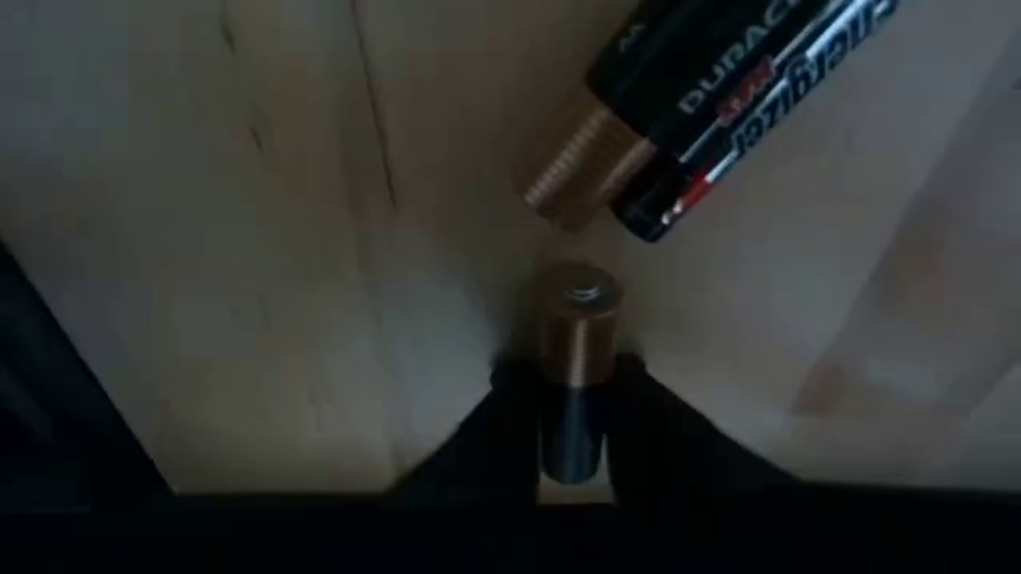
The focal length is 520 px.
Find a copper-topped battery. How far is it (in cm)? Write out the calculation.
Pixel: (594, 152)
Opposite edges: (539, 214), (619, 119)
Apparent span = √((619 − 539)² + (214 − 119)²) = 124 px
Actual span ≈ 1.5 cm
Depth = focal length × actual span / apparent span = 520 × 1.5 / 124 = 6.3 cm
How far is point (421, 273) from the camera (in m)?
0.08
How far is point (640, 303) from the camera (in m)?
0.09
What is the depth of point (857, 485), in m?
0.13
